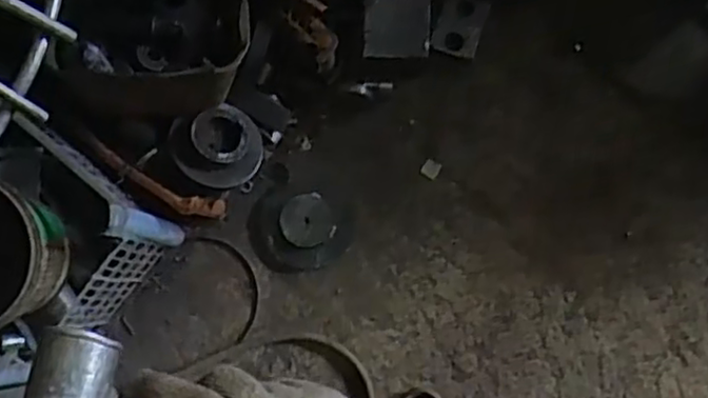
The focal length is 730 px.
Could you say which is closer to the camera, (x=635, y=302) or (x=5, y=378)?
(x=5, y=378)

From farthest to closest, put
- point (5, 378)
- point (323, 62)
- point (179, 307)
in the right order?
point (179, 307) > point (323, 62) > point (5, 378)

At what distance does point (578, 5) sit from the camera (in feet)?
3.755

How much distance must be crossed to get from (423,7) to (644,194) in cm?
43.9

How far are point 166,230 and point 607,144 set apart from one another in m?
0.680

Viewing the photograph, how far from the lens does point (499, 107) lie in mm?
1166

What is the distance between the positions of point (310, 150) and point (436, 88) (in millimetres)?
220

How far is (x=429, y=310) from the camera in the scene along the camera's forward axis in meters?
1.129

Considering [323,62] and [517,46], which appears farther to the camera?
[517,46]

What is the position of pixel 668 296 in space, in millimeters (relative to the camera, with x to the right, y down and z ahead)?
(478, 149, 1121)

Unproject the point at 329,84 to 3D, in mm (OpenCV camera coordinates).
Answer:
(-38, -176, 1124)

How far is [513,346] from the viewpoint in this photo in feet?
3.675

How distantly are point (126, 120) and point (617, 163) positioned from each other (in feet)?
2.403

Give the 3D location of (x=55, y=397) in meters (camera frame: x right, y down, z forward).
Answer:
(-0.106, 0.070, 0.252)

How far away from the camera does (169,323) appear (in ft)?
3.737

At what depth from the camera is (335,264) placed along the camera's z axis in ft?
3.739

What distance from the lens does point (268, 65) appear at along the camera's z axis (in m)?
1.103

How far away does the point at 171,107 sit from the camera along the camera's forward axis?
3.353ft

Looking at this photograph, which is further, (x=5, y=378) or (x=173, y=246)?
(x=173, y=246)

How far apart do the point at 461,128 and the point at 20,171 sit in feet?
2.184

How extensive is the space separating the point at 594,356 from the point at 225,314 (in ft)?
1.871

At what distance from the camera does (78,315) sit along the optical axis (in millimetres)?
998

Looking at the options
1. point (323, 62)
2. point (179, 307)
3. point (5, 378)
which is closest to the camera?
point (5, 378)
